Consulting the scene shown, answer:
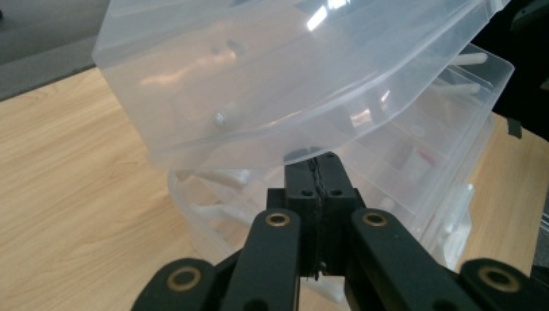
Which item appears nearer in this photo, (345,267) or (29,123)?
(345,267)

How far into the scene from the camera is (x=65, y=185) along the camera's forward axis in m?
0.309

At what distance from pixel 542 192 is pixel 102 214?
55.0cm

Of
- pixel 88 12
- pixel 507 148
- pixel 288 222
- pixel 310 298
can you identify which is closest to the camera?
pixel 288 222

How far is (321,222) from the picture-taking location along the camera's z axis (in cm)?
8.2

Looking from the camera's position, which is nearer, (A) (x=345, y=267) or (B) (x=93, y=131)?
(A) (x=345, y=267)

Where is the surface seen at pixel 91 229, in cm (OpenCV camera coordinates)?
(-17.8, 7.2, 28.4)

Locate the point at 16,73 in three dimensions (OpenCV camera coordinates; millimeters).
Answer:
(-1025, -326, 1166)

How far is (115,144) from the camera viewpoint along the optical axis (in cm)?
35.2

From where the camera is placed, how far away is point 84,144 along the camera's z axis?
345 millimetres

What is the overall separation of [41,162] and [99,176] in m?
0.066

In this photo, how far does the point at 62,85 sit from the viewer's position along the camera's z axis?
397 millimetres

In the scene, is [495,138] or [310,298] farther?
[495,138]

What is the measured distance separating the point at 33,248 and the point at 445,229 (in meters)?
0.365

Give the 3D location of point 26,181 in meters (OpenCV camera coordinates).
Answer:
(-0.258, 0.027, 0.305)

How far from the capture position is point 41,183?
0.307 metres

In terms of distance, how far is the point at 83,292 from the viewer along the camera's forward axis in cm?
25.0

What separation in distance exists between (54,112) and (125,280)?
243mm

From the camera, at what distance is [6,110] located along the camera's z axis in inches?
14.10

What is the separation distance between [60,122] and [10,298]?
20.3 cm

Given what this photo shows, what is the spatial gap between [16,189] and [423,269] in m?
0.379

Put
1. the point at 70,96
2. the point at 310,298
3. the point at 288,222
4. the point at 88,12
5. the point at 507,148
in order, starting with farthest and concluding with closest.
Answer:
the point at 88,12 → the point at 507,148 → the point at 70,96 → the point at 310,298 → the point at 288,222

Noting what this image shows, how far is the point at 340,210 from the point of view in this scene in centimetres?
8.0
